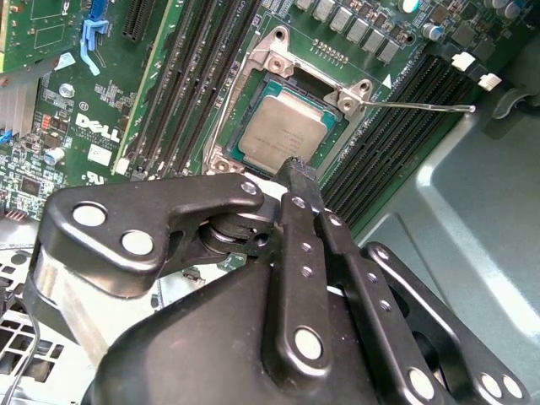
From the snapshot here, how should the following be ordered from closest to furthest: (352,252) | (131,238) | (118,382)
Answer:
(118,382)
(131,238)
(352,252)

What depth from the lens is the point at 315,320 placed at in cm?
7.0

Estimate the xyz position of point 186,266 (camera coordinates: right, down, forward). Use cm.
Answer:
(-2.6, 2.1, 10.5)

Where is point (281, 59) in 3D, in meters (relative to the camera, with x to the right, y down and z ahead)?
(0.007, -0.074, 0.176)

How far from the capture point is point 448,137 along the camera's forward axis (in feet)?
0.69

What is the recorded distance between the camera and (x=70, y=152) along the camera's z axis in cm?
21.1

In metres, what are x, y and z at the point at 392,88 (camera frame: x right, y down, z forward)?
(0.071, -0.064, 0.192)

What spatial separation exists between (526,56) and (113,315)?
227 millimetres

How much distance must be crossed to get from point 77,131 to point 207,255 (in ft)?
0.49

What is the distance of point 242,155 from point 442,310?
14.0 cm

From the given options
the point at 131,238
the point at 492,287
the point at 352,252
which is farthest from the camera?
the point at 492,287

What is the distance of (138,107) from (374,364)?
0.508ft

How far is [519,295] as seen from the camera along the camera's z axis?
0.14 meters

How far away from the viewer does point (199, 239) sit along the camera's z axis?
11.2cm

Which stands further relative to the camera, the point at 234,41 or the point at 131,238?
the point at 234,41

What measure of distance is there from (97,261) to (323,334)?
0.05m

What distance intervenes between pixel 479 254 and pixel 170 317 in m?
0.15

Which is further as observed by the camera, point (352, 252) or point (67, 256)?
point (352, 252)

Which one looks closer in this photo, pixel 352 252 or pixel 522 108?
pixel 352 252

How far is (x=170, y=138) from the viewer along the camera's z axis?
0.20 meters

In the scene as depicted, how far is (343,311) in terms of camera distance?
90mm

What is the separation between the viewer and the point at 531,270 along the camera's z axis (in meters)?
0.14

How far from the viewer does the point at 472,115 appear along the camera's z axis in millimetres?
200
